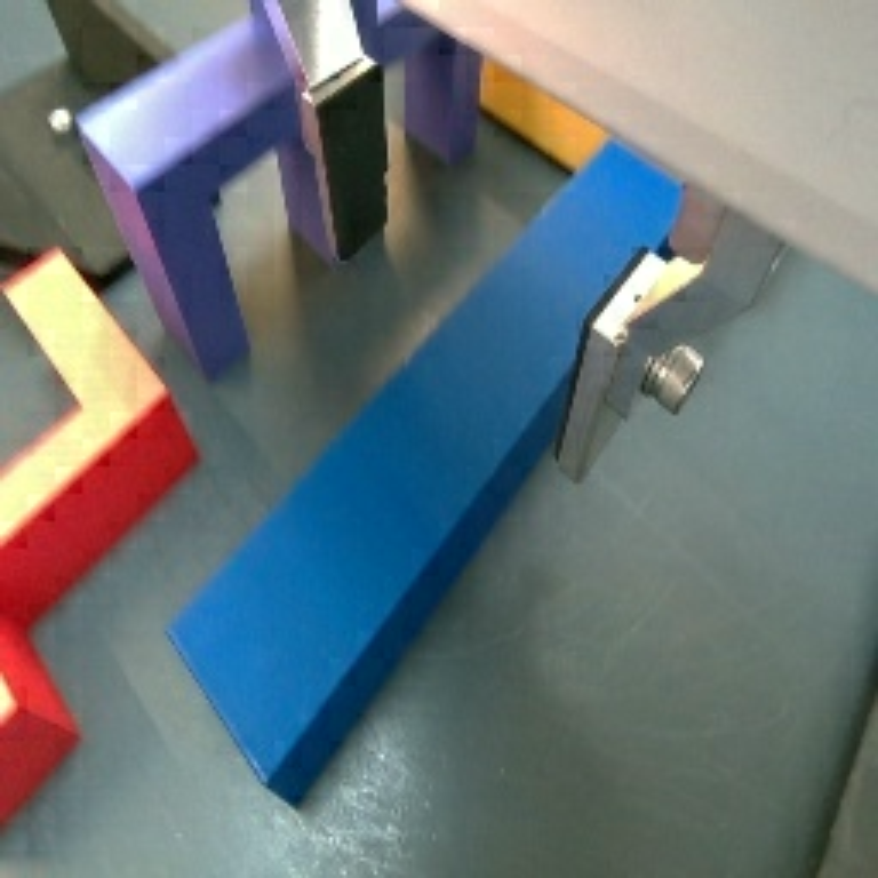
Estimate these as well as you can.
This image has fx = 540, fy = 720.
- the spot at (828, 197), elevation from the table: 5 inches
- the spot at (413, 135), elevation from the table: 0 inches
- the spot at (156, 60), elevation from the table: 2 inches
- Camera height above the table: 6 inches
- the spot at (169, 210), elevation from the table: 2 inches
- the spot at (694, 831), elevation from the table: 0 inches
